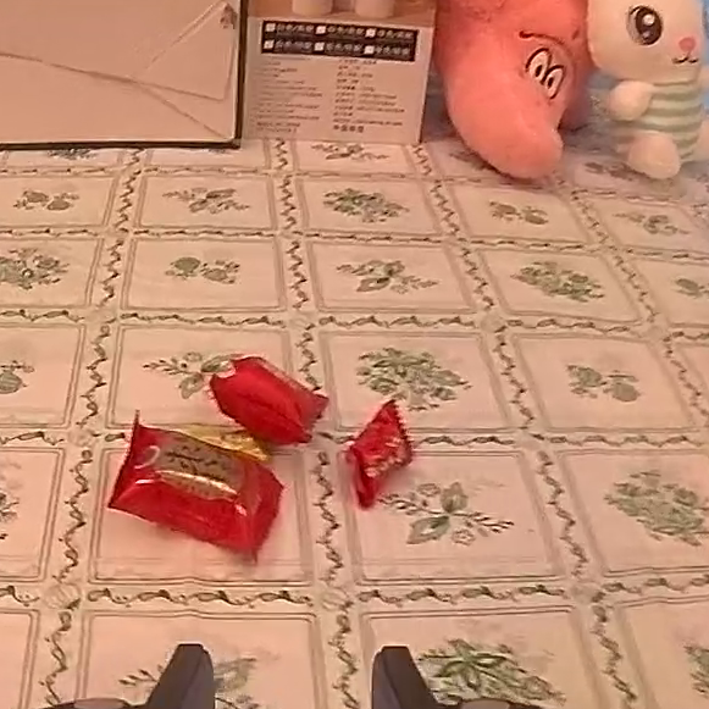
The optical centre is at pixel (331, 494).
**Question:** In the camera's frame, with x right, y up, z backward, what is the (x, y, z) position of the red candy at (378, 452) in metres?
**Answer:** (0.034, -0.003, -0.375)

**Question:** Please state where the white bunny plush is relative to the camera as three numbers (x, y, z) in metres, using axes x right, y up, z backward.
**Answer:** (0.251, 0.311, -0.579)

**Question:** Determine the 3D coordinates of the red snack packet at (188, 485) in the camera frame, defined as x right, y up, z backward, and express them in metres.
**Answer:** (-0.040, -0.015, -0.337)

